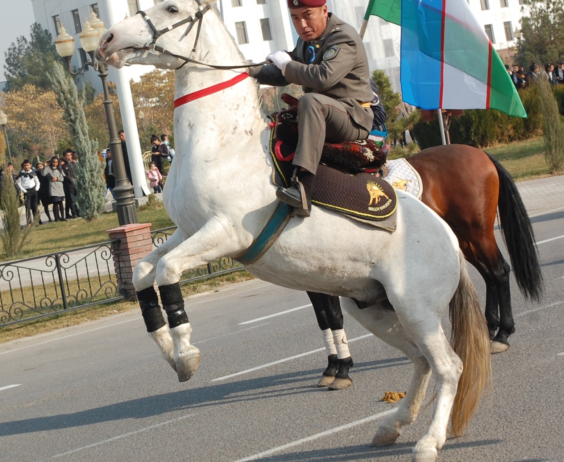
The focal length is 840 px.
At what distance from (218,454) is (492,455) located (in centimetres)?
197

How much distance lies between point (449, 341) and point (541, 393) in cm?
146

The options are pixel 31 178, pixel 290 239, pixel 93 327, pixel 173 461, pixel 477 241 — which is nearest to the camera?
pixel 290 239

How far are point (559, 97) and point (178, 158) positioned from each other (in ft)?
97.5

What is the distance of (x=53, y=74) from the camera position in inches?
1272

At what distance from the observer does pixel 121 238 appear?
15.3 m

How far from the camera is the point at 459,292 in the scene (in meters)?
5.53

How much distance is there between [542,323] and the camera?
27.2ft

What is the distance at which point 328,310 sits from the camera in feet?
24.3

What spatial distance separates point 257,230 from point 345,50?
1.20 meters

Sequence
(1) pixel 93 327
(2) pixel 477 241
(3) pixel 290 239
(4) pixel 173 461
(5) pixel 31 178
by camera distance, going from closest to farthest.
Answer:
(3) pixel 290 239, (4) pixel 173 461, (2) pixel 477 241, (1) pixel 93 327, (5) pixel 31 178

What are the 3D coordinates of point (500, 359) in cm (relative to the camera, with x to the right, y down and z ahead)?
(189, 111, 726)

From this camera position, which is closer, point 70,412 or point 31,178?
point 70,412

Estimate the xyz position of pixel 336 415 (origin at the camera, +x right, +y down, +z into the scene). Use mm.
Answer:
(413, 1398, 6441)

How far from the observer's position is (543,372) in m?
6.58

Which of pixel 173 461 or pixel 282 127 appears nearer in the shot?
pixel 282 127

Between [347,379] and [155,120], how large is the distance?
209 ft

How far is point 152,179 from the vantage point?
3451 centimetres

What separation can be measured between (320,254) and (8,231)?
19.5m

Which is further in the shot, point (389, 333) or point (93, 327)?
point (93, 327)

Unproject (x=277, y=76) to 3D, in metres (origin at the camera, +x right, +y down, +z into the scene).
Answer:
(-0.03, -0.97, 5.30)

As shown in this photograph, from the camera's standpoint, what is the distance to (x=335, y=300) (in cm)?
752

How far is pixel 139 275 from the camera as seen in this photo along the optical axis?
5.08m
